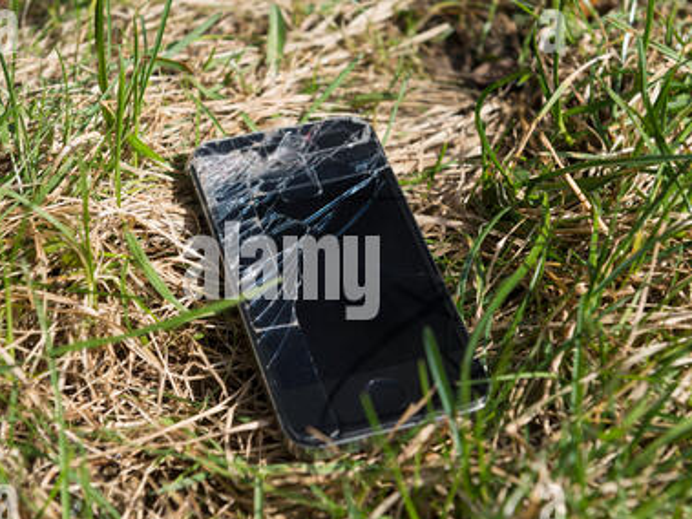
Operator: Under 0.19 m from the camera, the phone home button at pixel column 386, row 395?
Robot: nope
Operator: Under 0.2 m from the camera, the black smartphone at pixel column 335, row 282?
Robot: nope
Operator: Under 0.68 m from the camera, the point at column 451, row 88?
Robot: yep
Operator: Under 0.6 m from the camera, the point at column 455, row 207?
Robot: yep
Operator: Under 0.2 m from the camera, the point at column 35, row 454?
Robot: nope
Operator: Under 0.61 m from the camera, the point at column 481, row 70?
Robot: yep
